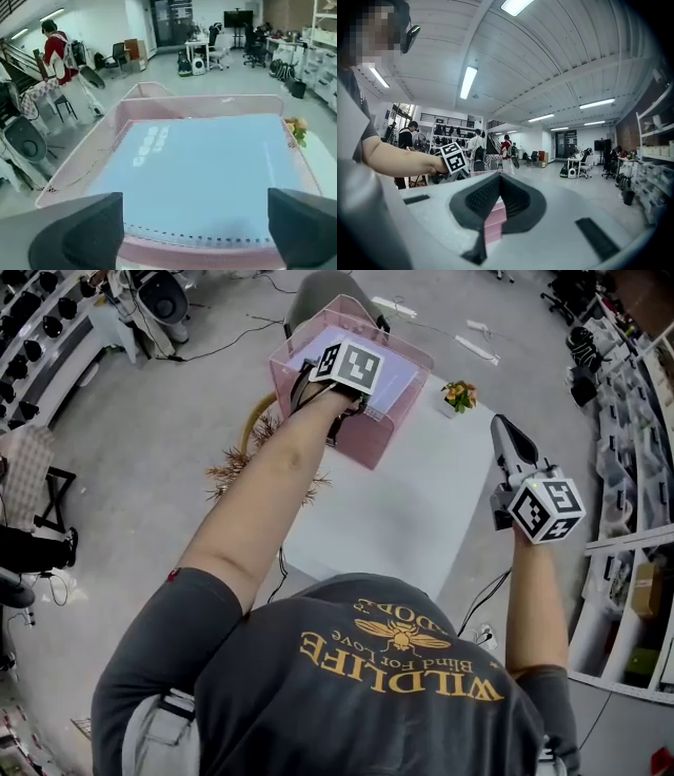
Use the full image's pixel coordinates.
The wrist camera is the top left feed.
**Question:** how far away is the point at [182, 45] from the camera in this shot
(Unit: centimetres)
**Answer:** 650.9 cm

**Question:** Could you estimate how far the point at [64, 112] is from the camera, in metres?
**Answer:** 3.258 m

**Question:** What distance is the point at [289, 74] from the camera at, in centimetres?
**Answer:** 253.5 cm

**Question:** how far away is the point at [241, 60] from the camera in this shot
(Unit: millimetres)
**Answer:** 4613 mm

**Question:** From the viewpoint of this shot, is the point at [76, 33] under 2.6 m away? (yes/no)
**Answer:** No

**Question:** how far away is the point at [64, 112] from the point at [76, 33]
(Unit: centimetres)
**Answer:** 350.6 cm

